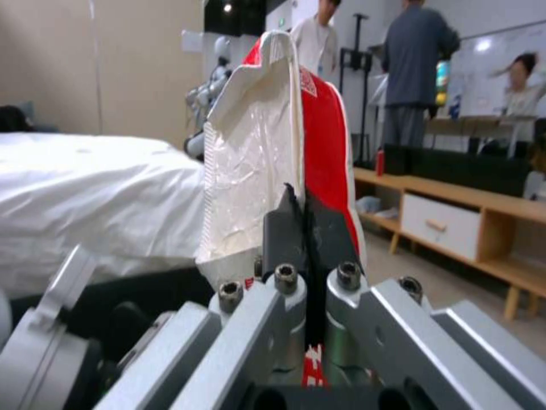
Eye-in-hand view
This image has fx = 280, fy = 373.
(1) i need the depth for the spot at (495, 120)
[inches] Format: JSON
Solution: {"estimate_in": 95.4}
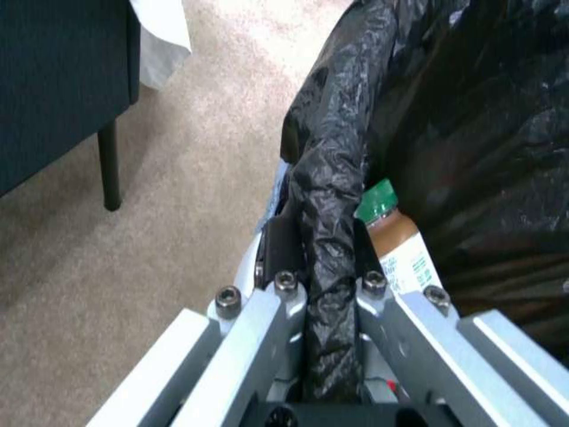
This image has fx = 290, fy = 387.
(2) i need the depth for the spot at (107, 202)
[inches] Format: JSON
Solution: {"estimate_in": 19.5}
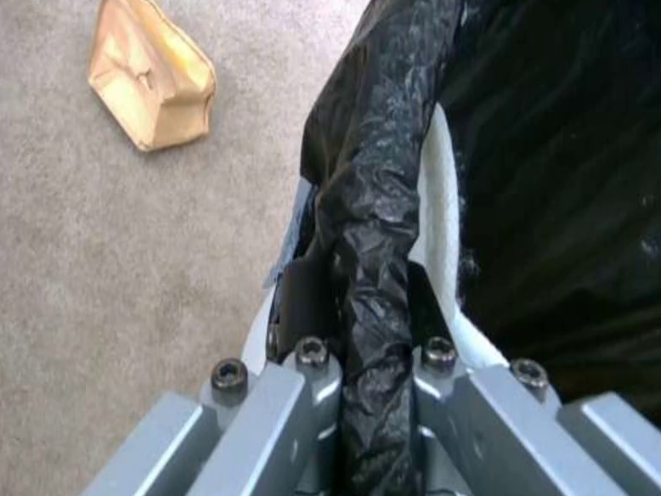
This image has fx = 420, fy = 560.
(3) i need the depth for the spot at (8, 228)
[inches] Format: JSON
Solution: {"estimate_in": 16.1}
